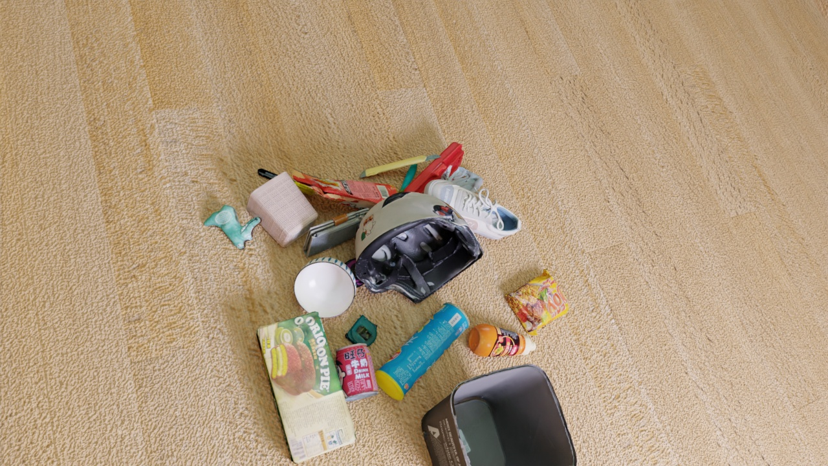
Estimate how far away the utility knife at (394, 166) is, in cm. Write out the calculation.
Edges: (360, 175), (438, 155)
Real span across the view ≈ 17.7 cm
Span in the image = sqrt((438 - 360)^2 + (175 - 155)^2) = 81 px
Focal length ≈ 590 px
Distance = focal length * real span / span in the image = 590 * 17.7 / 81 = 128.9 cm
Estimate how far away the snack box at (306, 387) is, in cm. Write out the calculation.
Edges: (286, 320), (326, 452)
Real span across the view ≈ 24.4 cm
Span in the image = sqrt((326 - 286)^2 + (452 - 320)^2) = 138 px
Distance = focal length * real span / span in the image = 590 * 24.4 / 138 = 104.3 cm
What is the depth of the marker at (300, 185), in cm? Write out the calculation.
Edges: (257, 170), (314, 193)
Real span across the view ≈ 12.8 cm
Span in the image = sqrt((314 - 257)^2 + (193 - 170)^2) = 61 px
Distance = focal length * real span / span in the image = 590 * 12.8 / 61 = 123.8 cm
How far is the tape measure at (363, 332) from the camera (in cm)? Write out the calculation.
Edges: (370, 321), (353, 343)
Real span across the view ≈ 5.5 cm
Span in the image = sqrt((370 - 353)^2 + (343 - 321)^2) = 28 px
Distance = focal length * real span / span in the image = 590 * 5.5 / 28 = 115.9 cm
